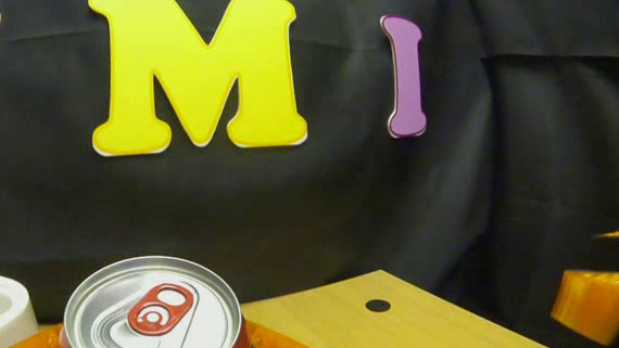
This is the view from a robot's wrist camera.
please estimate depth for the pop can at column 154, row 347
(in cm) 9.3 centimetres
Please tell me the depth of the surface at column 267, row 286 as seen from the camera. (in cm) 59.4 centimetres
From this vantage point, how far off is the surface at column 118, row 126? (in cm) 40.8 centimetres
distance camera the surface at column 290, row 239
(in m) 0.599 metres
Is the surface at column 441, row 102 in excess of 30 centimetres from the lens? yes
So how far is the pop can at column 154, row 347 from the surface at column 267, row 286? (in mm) 528 millimetres
